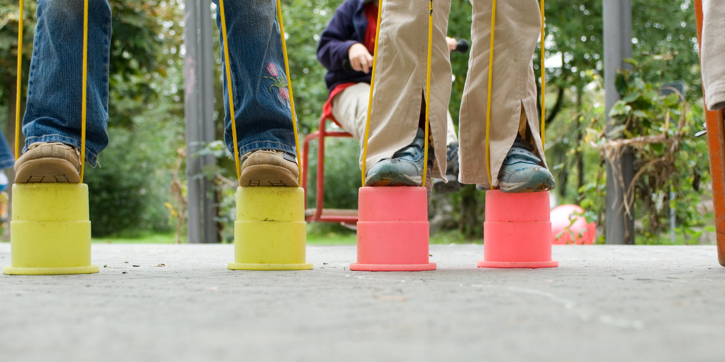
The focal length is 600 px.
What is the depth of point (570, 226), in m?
4.117
